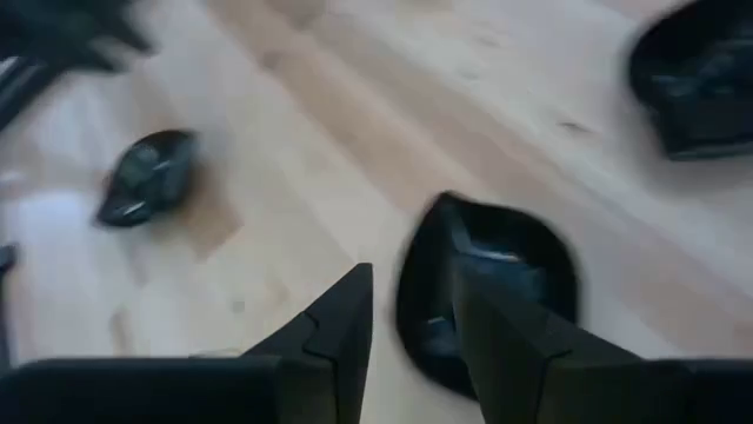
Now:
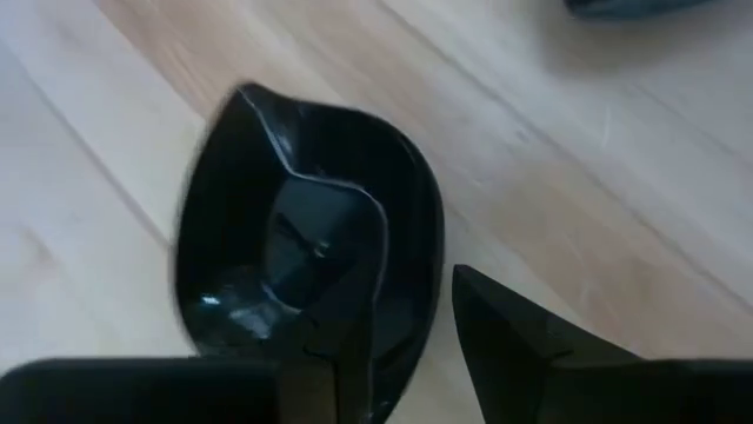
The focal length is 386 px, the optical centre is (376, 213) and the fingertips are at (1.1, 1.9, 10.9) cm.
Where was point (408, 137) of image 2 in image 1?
[553, 232]
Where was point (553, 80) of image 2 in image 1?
[654, 197]
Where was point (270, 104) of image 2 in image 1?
[453, 205]
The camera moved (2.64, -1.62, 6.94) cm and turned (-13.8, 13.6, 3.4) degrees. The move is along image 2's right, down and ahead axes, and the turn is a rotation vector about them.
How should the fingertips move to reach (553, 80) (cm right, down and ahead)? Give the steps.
Match in image 1: (654, 197)
Lens distortion: small, but the shift is too small to rely on once the turn is undone
Depth ≈ 12.9 cm
Right of the camera = (x - centre x) × depth / focal length = (553 - 376) × 12.9 / 386 = 5.9 cm
Down from the camera = (y - centre y) × depth / focal length = (80 - 213) × 12.9 / 386 = -4.4 cm
From the fingertips = (right, down, depth) - fingertips = (5.9, -4.4, 12.9) - (1.1, 1.9, 10.9) = (4.8, -6.3, 2.0) cm
If I closed now, would that point be between the fingertips? no
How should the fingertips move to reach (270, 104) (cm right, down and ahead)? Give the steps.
Match in image 1: (453, 205)
Lens distortion: small
Without the rotation = (453, 205) rotated by (13.8, -13.6, -3.4) degrees = (358, 108)
Shift in x = 358 - 270 = 88 px
Pixels from centre = 358 - 376 = -18 px
Depth = (focal length × move right - pixels from centre × move ahead) / shift = (386 × 2.64 - (-18) × 6.94) / 88 = (1019.04 - (-124.92)) / 88 = 1143.96 / 88 = 13.0 cm
Right of the camera = (x - centre x) × depth / focal length = (270 - 376) × 13.0 / 386 = -3.6 cm
Down from the camera = (y - centre y) × depth / focal length = (104 - 213) × 13.0 / 386 = -3.7 cm
From the fingertips = (right, down, depth) - fingertips = (-3.6, -3.7, 13.0) - (1.1, 1.9, 10.9) = (-4.7, -5.6, 2.1) cm
If I closed now, would that point be between the fingertips? no
